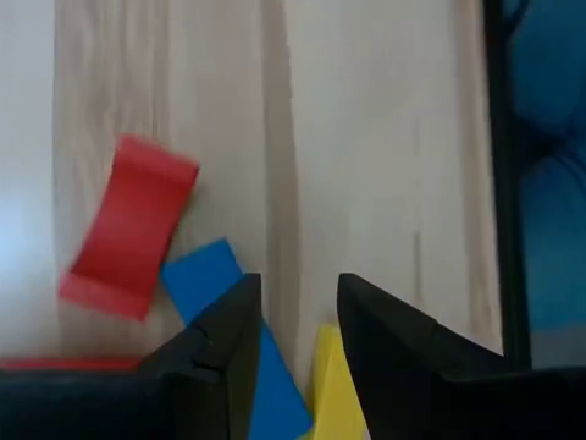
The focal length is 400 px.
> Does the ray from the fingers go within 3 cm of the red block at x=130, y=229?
No
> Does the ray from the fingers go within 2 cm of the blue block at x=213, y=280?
No
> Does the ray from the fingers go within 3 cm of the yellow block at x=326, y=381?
No
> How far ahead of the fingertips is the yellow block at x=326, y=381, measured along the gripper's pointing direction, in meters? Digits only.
0.051
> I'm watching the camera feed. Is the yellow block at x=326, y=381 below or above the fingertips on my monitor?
Below
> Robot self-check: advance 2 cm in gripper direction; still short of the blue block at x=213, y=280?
Yes
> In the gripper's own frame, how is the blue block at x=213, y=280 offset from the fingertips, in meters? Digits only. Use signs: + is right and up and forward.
-0.029, -0.022, 0.049
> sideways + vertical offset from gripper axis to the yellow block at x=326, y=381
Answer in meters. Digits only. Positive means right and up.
0.021, -0.076
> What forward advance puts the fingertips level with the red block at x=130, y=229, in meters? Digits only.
0.050
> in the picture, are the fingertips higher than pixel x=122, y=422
Yes
